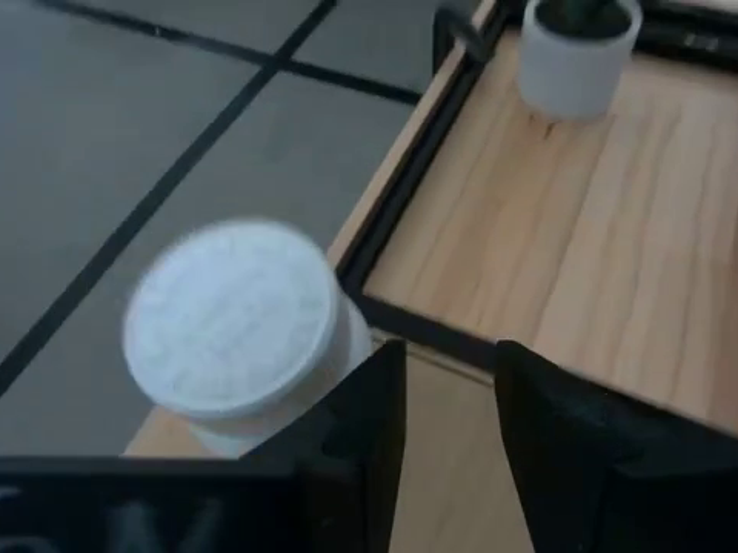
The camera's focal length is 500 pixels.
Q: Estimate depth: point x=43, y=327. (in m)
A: 1.414
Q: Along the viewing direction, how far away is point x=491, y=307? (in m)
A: 0.357
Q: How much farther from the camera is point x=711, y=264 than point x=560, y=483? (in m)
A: 0.279
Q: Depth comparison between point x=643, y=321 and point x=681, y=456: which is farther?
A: point x=643, y=321
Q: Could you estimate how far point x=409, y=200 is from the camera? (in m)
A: 0.413
